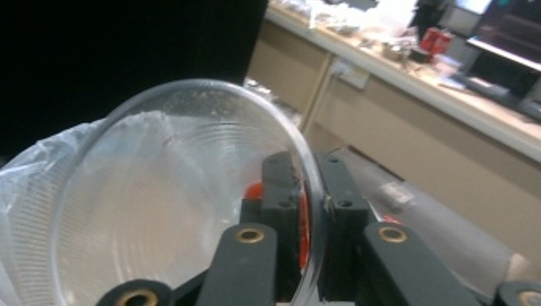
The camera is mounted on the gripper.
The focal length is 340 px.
As far as I can tell, the surface at (x=309, y=128) is 173 cm from the camera.
The distance between the lens and the surface at (x=470, y=62) is 160 cm.
In this image, the depth of the surface at (x=522, y=278) is roughly 145 cm.
